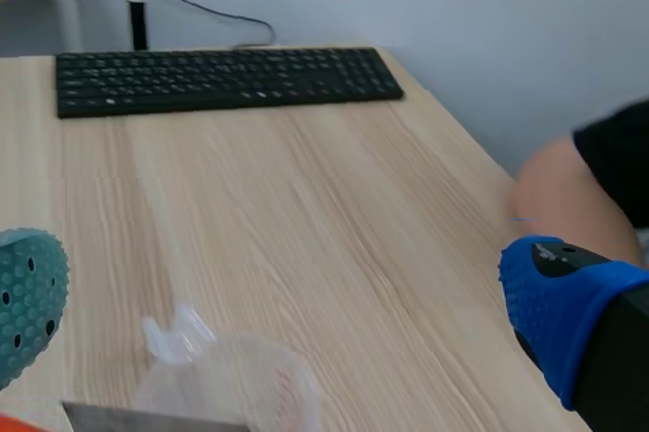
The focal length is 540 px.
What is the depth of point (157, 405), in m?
0.29
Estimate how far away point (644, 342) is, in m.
0.08
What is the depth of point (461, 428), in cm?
37.6
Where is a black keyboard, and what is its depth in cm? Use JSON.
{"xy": [228, 78], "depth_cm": 64.4}
